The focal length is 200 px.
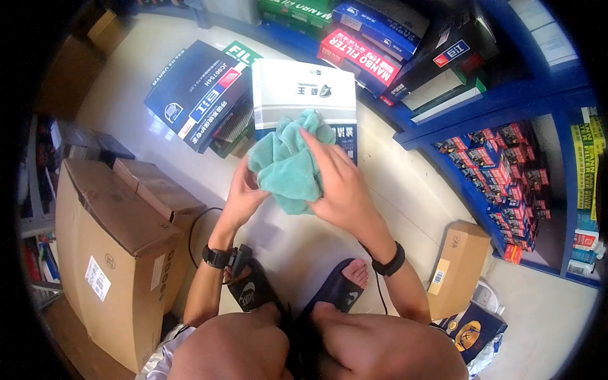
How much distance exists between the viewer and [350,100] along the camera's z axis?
1.285ft

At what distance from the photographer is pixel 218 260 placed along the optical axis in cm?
30.9

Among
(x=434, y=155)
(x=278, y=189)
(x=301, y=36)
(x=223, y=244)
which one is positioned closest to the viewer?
(x=278, y=189)

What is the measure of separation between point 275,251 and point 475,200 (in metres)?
0.731

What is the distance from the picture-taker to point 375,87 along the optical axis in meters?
0.394

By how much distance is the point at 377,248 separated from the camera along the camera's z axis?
28.8cm

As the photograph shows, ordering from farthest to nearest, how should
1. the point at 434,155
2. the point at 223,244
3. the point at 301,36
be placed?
the point at 434,155 > the point at 301,36 > the point at 223,244

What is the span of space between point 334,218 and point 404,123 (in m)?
0.390

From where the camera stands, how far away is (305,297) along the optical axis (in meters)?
0.559

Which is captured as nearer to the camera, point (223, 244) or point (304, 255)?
point (223, 244)

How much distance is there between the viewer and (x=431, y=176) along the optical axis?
600mm

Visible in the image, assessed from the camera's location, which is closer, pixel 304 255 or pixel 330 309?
pixel 330 309

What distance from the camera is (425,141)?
487 millimetres

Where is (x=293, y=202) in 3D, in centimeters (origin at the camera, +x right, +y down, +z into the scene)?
(-3.5, 0.8, 31.9)

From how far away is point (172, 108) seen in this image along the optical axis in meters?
0.304

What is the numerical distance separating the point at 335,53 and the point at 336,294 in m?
0.623

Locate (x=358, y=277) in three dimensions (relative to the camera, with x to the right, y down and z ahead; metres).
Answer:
(0.128, 0.235, 0.530)

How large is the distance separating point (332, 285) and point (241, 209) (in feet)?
1.220

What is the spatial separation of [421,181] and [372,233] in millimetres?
430

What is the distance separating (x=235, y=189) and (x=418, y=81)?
0.419 m

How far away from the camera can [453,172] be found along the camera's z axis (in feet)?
1.721

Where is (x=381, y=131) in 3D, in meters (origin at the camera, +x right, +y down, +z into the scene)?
(0.210, -0.209, 0.568)

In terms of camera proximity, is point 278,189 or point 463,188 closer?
point 278,189
